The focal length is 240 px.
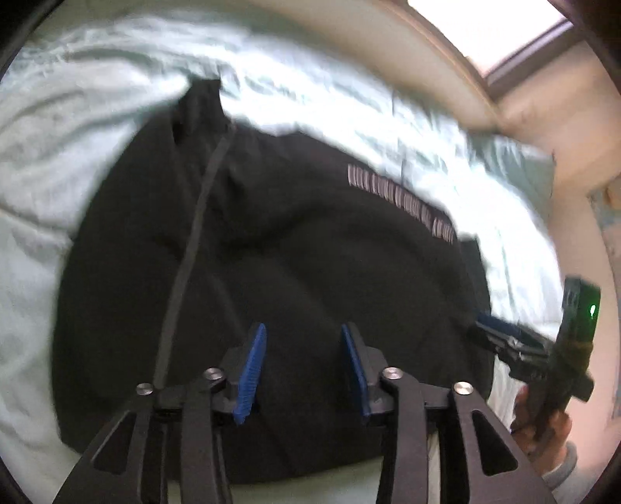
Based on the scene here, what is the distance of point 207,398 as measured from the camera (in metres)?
0.06

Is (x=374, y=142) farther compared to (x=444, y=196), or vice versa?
(x=444, y=196)

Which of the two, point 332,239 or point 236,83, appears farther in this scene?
point 236,83

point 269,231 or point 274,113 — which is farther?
point 274,113

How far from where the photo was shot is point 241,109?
268 mm

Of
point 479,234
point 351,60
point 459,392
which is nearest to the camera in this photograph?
point 459,392

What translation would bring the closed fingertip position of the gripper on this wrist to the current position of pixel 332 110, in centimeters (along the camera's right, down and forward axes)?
(4.7, -31.0, 23.3)

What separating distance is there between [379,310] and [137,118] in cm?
32.9

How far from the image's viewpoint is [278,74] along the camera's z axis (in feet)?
1.05

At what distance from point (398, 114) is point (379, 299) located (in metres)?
0.52

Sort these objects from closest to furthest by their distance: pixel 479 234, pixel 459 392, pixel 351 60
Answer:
pixel 459 392, pixel 351 60, pixel 479 234

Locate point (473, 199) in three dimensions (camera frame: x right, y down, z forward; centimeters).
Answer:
(48.9, -18.6, 55.6)

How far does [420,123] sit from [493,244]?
1.253 ft

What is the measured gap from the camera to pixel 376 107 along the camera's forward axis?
43.5 cm

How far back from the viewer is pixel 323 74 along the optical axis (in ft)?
1.24

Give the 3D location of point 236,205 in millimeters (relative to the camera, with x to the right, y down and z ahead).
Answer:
(-55, -45, 177)

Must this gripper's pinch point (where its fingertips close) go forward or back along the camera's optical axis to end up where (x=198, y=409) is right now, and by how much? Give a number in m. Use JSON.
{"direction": "back", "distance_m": 0.072}

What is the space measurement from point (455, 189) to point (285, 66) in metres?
0.50

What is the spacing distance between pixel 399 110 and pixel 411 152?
0.14m

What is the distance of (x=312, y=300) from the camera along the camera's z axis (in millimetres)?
167

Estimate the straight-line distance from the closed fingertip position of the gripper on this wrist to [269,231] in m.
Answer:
0.08

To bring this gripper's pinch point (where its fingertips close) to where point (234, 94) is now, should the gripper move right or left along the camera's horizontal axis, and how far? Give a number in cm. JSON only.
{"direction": "left", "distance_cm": 10.2}

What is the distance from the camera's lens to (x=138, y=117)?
0.19m

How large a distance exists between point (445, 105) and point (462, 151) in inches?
6.83

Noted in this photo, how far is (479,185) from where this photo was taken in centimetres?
58.0

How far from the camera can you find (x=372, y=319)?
6.81 inches

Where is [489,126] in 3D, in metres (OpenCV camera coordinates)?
(0.679, -0.509, 0.575)
